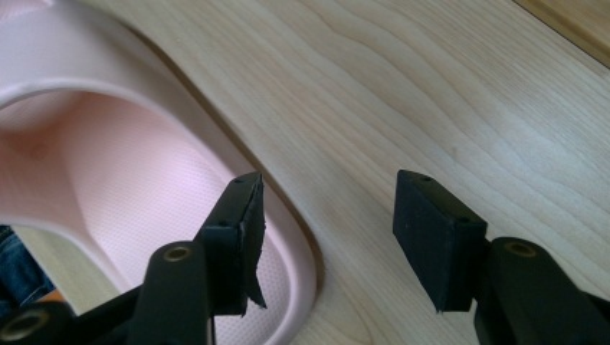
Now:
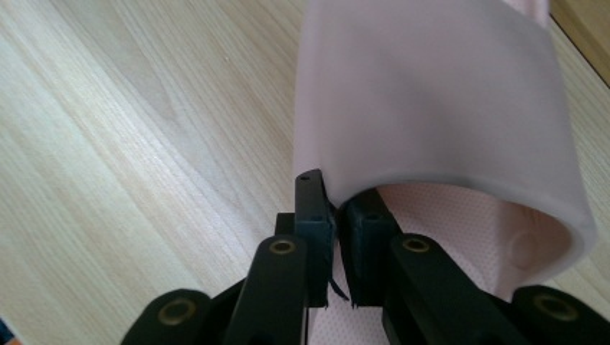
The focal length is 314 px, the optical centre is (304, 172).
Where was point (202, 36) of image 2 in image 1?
[160, 28]
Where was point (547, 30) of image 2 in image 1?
out of view
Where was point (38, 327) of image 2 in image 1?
[58, 264]
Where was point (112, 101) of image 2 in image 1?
hidden
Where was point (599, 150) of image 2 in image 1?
[514, 55]
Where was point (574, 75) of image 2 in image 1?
out of view
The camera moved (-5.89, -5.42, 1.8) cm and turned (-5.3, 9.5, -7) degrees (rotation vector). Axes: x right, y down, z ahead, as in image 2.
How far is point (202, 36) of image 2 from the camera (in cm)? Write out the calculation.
Same point in image 1: (160, 28)
Lens distortion: small
With the camera's turn undone = (160, 28) rotated by (5.3, -9.5, 7) degrees = (105, -48)
Parallax in x = 105 − 202 = -97 px
Pixels from centre = 105 − 304 = -199 px
Depth = (focal length × move right − pixels from centre × move ahead) / parallax = (314 × (-5.89) − (-199) × 1.8) / (-97) = (-1849.46 − (-358.2)) / (-97) = -1491.26 / (-97) = 15.4 cm
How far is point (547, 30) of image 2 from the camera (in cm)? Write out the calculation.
Same point in image 1: out of view, so can't triangulate
Estimated depth ≈ 15.6 cm
